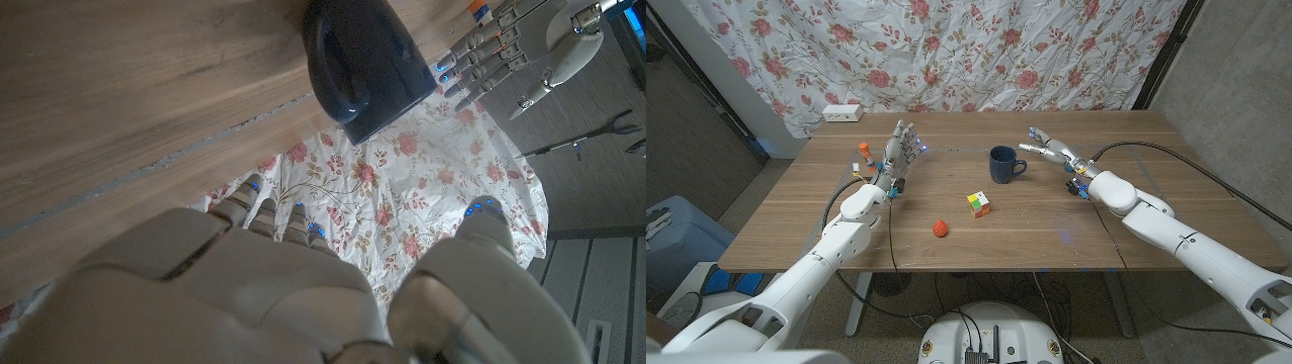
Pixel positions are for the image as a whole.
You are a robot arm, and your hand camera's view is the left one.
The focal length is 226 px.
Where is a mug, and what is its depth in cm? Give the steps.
Pixel: (365, 55)
Opposite edges: (312, 88), (404, 26)
Span in the image = √((404 − 312)² + (88 − 26)²) = 111 px
Actual span ≈ 7.7 cm
Distance = focal length × actual span / span in the image = 226 × 7.7 / 111 = 15.7 cm
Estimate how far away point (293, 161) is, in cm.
59.5
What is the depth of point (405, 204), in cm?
67.6
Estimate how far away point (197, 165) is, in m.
0.318
